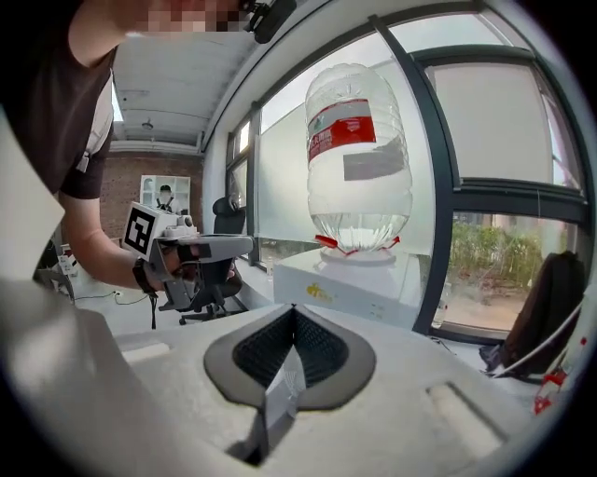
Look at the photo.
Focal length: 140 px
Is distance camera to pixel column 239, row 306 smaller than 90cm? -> no
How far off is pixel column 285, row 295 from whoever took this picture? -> 30.9cm
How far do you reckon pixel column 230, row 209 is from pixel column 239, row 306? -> 106.4cm
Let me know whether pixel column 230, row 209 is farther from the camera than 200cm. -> no
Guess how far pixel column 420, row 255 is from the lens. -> 55.8cm
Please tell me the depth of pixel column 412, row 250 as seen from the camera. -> 58.9cm
